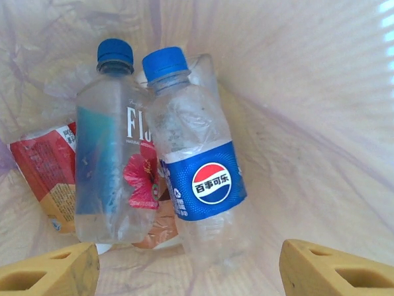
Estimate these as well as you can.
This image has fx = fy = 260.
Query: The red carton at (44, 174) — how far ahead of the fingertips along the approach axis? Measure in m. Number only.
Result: 0.113
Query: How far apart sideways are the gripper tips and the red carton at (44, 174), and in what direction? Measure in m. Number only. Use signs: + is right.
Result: -0.116
